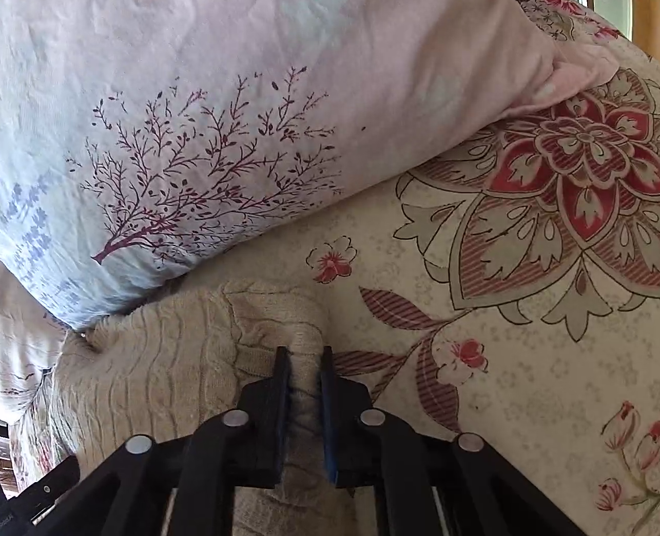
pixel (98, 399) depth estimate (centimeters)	13
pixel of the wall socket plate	no wall socket plate visible
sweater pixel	(152, 371)
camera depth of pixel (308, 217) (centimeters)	16
